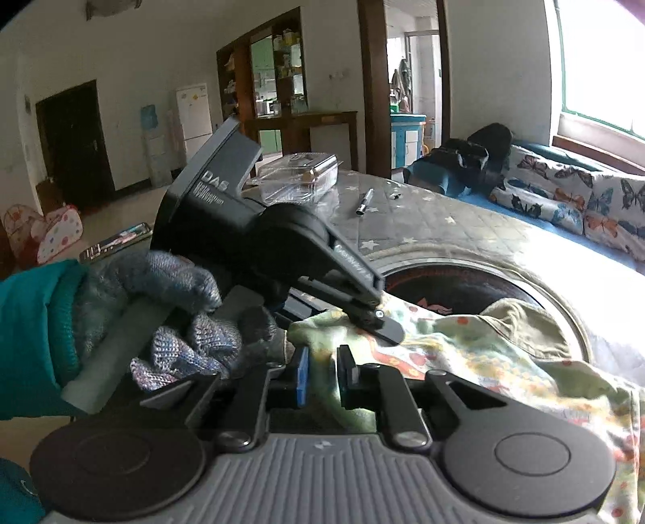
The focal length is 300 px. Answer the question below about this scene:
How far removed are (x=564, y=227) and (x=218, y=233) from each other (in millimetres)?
1702

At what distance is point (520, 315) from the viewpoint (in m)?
0.245

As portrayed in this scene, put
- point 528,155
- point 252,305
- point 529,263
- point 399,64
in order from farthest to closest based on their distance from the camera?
point 399,64
point 528,155
point 529,263
point 252,305

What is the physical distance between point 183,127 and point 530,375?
467.1 cm

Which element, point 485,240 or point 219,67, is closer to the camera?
point 485,240

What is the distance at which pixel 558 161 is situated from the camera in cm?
129.8

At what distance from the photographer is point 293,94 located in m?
3.096

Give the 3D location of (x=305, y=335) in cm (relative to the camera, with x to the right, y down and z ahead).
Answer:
(-1.1, 3.6, 18.7)

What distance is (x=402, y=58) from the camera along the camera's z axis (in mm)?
3204

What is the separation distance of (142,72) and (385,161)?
3.876 metres

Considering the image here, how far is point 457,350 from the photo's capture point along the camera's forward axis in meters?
0.226

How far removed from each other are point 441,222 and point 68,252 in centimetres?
352.1

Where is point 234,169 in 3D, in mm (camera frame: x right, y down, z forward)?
(-51, -63, 159)

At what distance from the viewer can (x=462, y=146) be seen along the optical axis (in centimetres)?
136.5

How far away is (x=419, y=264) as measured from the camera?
0.368 meters

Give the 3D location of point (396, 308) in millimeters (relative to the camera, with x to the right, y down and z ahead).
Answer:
(68, 27, 273)

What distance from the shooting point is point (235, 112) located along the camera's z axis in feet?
13.483

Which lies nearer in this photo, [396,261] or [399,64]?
[396,261]

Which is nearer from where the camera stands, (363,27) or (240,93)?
(363,27)

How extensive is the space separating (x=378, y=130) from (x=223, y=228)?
280.7 centimetres

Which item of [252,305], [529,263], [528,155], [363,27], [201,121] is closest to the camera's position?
[252,305]

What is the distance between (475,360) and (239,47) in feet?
16.431

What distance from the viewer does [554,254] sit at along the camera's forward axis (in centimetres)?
36.8
